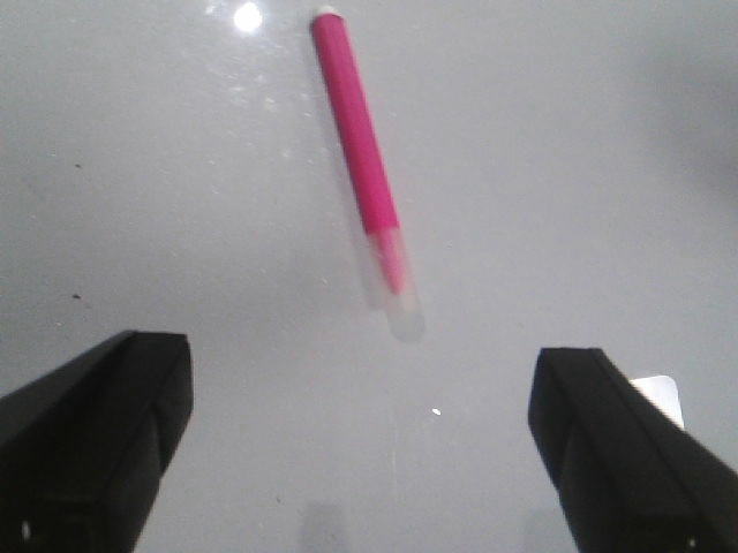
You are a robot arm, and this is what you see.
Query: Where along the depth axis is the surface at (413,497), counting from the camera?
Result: Roughly 23.6 cm from the viewpoint.
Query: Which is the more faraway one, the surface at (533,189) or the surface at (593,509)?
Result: The surface at (533,189), it's more distant.
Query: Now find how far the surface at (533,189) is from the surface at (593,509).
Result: I'd say 18.6 cm.
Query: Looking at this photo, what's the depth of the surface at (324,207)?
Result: Estimated at 24.7 cm.
